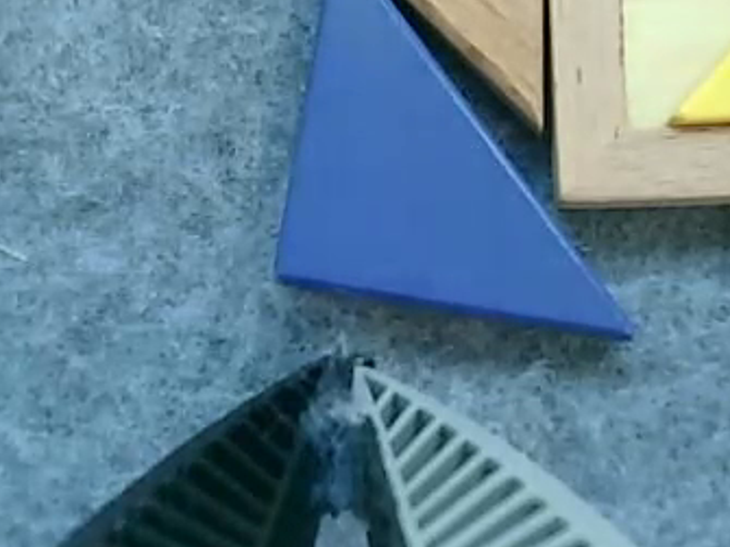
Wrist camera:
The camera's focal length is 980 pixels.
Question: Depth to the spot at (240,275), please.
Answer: 0.135 meters.

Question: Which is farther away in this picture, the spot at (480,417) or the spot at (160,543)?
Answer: The spot at (480,417).

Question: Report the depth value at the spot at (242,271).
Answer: 0.135 meters.

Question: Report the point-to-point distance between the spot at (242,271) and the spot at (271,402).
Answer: 0.024 meters.

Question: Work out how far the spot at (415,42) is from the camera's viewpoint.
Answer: 0.125 meters.

